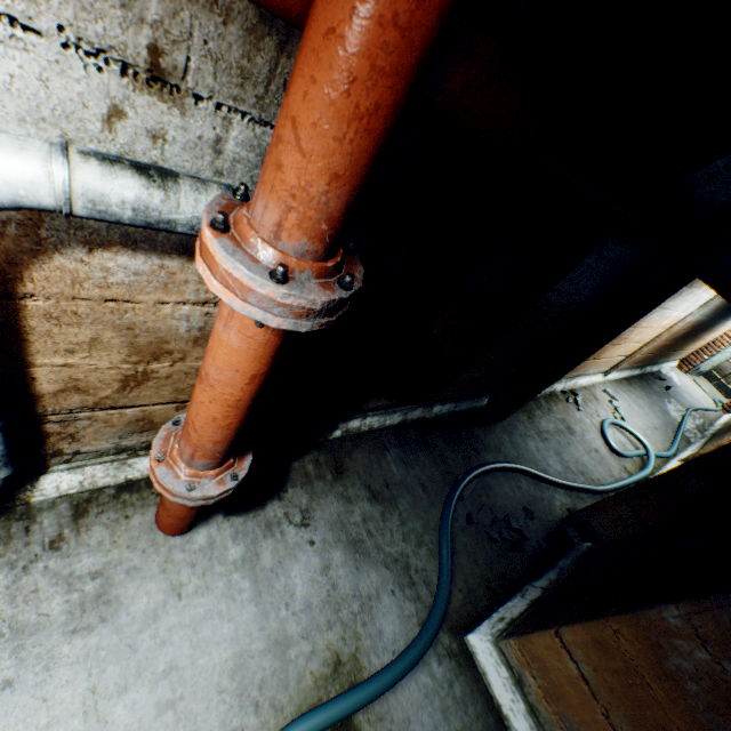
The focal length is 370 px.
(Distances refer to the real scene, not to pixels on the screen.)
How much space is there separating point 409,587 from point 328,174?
2514mm

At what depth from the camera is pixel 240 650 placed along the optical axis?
1.78 m

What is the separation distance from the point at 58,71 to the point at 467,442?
3.57 meters

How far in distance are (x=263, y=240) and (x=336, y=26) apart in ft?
1.22

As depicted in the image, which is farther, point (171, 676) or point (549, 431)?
point (549, 431)

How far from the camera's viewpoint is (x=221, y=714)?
1.61 metres

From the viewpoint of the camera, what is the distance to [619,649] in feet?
5.75

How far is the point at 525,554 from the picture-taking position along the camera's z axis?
3053 millimetres

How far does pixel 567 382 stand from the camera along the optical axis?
537cm

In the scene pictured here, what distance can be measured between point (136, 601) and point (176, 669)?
351 mm

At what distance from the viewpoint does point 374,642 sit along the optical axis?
208 centimetres

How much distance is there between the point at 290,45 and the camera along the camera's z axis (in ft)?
2.78

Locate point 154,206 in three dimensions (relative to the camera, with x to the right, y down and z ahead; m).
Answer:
(-0.49, -0.37, 0.84)

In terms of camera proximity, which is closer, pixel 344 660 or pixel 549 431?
pixel 344 660

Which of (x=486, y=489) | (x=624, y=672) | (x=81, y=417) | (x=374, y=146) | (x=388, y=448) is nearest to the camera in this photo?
(x=374, y=146)

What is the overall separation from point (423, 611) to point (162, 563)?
1581mm

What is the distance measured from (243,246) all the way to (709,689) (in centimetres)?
242

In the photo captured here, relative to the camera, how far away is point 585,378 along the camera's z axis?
5797mm

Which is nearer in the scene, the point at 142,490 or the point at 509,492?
the point at 142,490

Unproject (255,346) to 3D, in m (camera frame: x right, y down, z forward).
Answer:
(-0.29, -0.05, 0.97)

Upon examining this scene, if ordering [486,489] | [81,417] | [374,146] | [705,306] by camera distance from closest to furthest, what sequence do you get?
[374,146] → [81,417] → [486,489] → [705,306]

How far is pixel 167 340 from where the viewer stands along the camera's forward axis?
142 cm

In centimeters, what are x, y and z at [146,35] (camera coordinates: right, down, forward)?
(-44, -67, 74)
